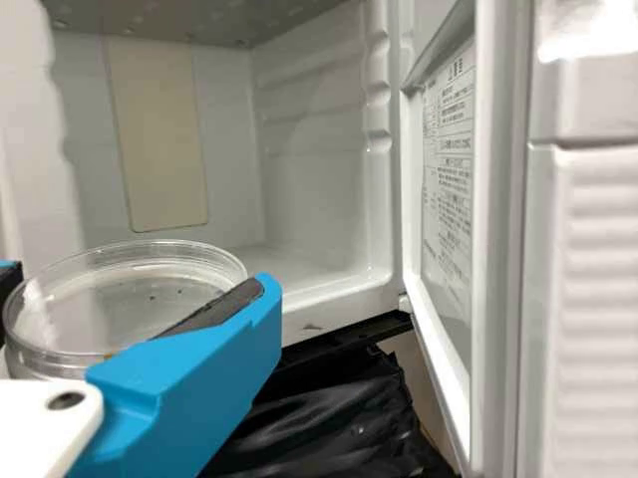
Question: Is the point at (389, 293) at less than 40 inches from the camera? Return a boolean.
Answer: True

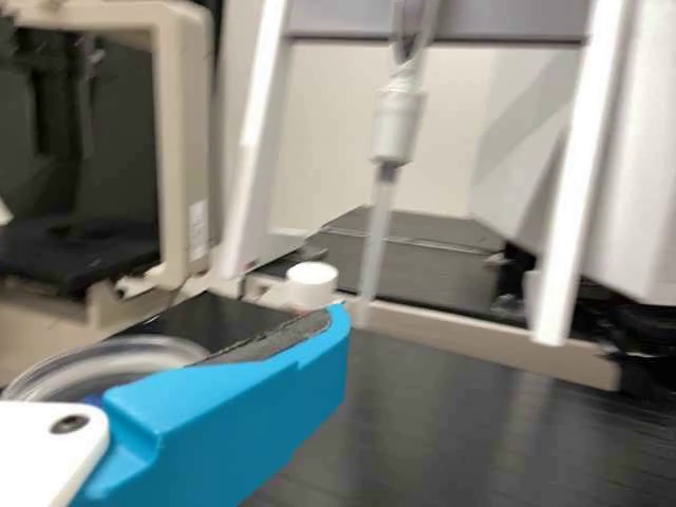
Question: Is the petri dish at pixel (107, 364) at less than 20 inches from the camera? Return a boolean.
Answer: True

